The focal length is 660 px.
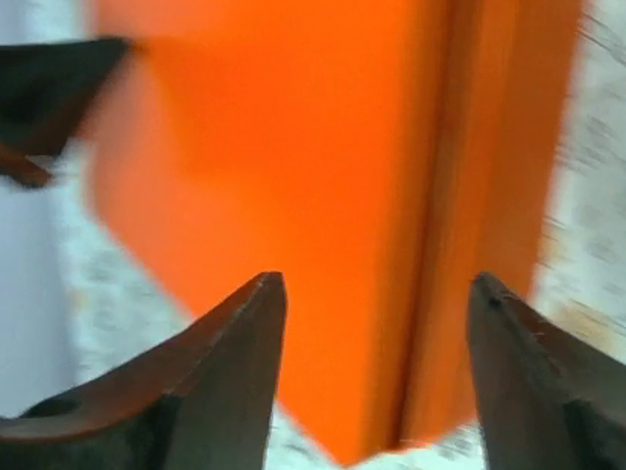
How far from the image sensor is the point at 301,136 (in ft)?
0.779

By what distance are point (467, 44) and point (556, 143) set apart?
0.069 meters

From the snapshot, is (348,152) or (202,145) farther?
(202,145)

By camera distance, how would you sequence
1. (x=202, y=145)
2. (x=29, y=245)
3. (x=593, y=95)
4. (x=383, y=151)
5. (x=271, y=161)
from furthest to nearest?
(x=29, y=245) → (x=202, y=145) → (x=271, y=161) → (x=593, y=95) → (x=383, y=151)

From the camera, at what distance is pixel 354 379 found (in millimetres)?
225

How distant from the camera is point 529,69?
0.687ft

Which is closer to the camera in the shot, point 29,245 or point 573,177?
point 573,177

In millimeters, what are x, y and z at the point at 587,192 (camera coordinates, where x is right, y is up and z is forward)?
(100, 16, 231)

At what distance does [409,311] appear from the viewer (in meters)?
0.214

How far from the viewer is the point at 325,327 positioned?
236 millimetres

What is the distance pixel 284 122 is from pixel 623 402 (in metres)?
0.188

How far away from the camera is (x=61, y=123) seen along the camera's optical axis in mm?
363

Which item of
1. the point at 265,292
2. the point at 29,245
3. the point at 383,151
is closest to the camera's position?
the point at 265,292

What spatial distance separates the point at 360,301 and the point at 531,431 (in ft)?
0.435

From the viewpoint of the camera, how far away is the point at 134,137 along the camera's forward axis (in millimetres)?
375

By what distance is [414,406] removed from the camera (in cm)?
22.8

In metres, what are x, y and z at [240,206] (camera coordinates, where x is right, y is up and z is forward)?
(-0.029, 0.012, 0.280)

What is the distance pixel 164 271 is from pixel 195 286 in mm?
35

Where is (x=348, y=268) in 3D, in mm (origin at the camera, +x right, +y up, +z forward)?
(13, -11, 222)

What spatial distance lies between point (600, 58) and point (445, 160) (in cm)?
7.5

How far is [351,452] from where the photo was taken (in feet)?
0.761

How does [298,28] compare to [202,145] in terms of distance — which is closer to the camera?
[298,28]

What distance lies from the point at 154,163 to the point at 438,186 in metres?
0.198
